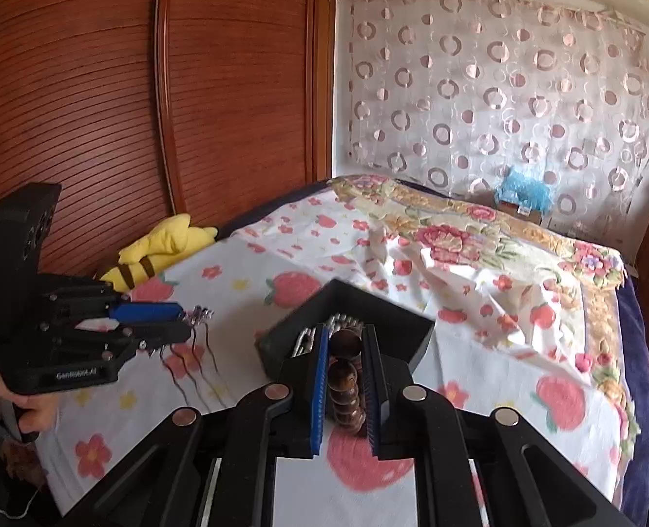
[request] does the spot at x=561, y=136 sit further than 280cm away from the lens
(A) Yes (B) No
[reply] (B)
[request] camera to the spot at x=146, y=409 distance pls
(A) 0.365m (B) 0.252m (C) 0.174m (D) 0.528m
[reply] (B)
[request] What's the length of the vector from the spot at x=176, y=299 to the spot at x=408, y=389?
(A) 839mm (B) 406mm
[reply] (B)
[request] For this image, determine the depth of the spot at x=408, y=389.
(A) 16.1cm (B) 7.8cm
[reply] (B)
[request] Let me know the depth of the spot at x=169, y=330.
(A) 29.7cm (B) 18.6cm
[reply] (B)
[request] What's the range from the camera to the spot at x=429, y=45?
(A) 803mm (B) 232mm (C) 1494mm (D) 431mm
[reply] (C)
